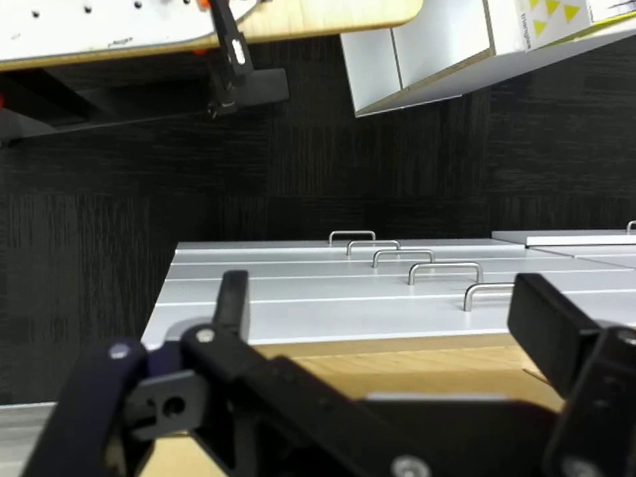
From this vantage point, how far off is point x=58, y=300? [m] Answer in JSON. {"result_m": 1.137}
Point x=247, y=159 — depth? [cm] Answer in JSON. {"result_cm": 122.6}
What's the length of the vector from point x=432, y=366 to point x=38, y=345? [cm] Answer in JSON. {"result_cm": 107.4}
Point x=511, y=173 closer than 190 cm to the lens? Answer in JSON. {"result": true}
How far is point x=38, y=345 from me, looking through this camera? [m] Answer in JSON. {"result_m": 1.133}
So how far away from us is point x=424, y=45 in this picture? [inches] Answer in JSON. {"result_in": 34.2}
